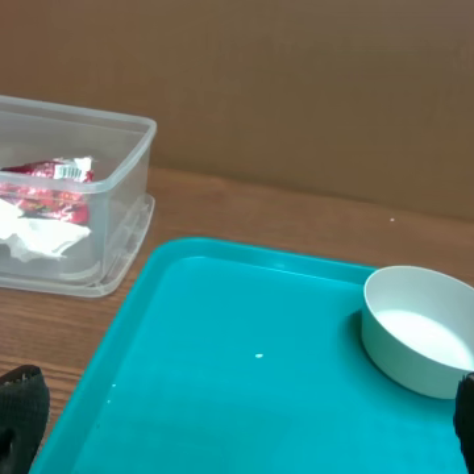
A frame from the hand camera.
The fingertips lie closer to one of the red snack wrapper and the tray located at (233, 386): the tray.
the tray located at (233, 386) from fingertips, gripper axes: Left 0.6 inches, then down 6.0 inches, then forward 6.0 inches.
